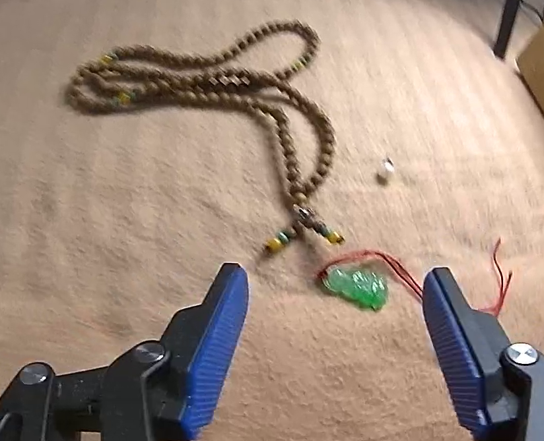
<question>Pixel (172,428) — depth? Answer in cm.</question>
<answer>I'd estimate 7.0 cm.</answer>
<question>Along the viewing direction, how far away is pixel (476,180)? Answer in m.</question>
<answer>It's 0.219 m away.</answer>
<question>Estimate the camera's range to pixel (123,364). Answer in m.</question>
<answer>It's roughly 0.079 m from the lens.</answer>
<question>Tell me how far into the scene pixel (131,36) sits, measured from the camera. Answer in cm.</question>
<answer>Somewhere near 22.9 cm.</answer>
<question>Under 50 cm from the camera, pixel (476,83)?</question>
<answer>yes</answer>
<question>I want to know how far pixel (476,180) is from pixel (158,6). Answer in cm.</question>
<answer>Estimated: 24.0 cm.</answer>
